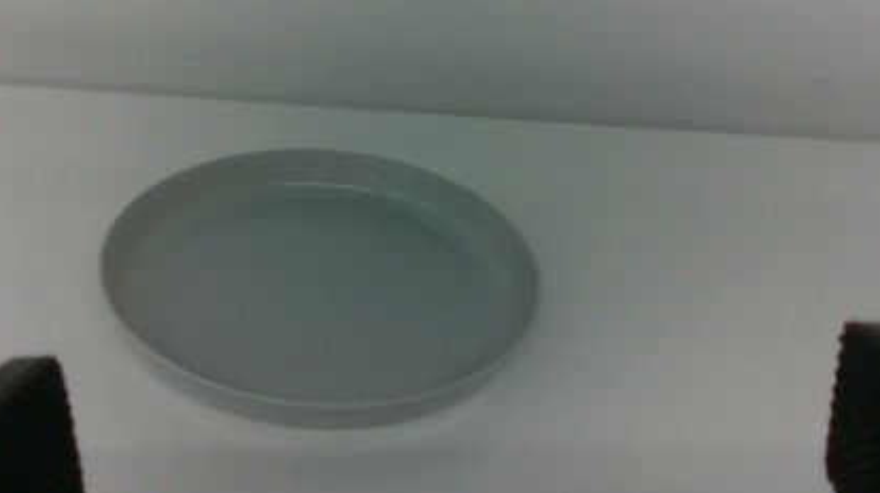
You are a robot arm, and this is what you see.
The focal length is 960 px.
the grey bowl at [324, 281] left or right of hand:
Left
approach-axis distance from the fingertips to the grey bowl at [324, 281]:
28.9 centimeters
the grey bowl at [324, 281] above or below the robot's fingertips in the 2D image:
Above
